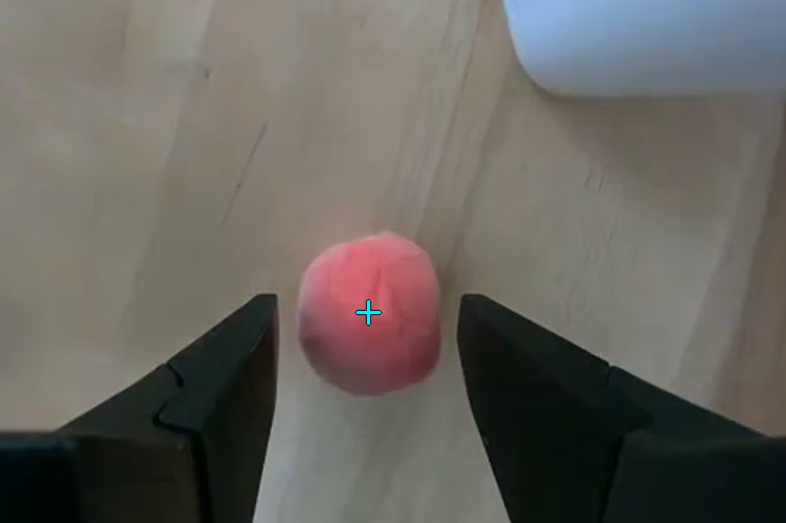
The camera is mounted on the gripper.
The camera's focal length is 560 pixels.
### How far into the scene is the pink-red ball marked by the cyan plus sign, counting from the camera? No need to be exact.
11 cm

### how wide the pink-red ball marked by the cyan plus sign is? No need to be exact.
3 cm

